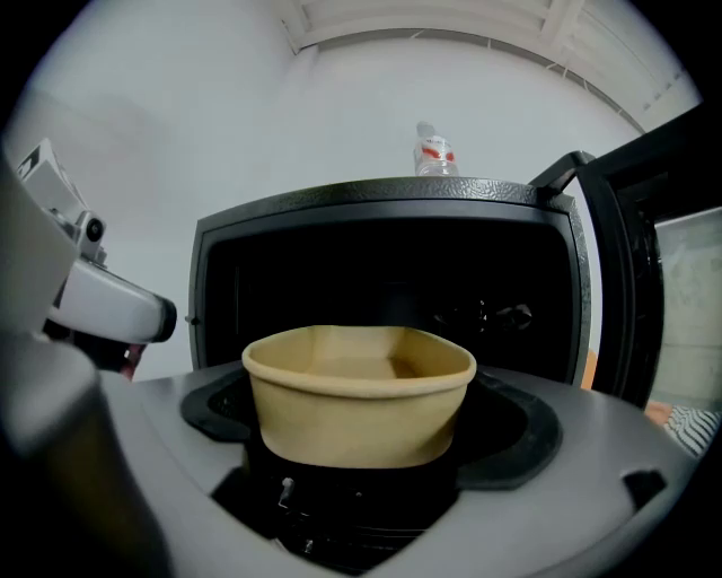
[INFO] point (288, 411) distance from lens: 6.2 cm.
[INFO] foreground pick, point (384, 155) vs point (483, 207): Point (483, 207).
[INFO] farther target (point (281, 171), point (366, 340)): Point (281, 171).
